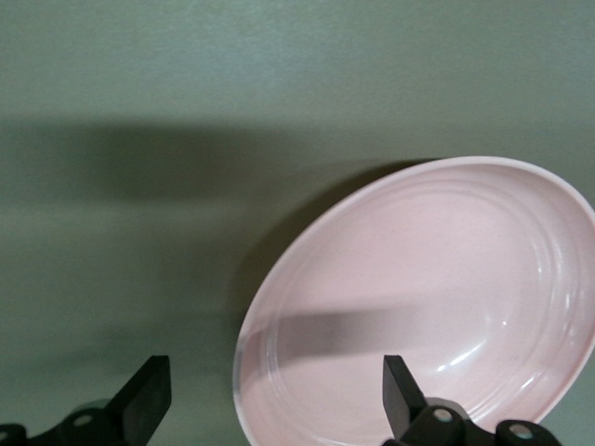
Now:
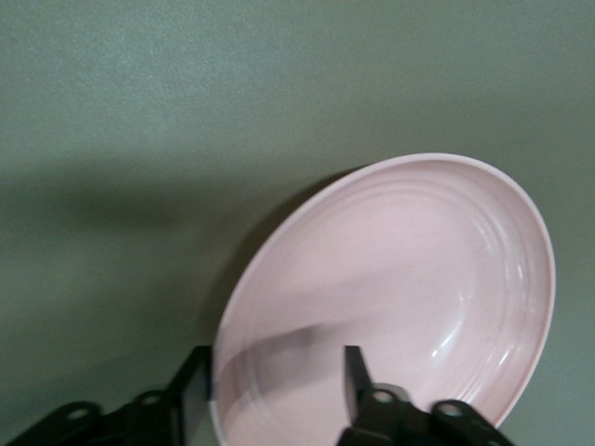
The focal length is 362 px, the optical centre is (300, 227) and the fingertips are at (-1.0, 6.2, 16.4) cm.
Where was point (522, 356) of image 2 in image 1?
[547, 385]
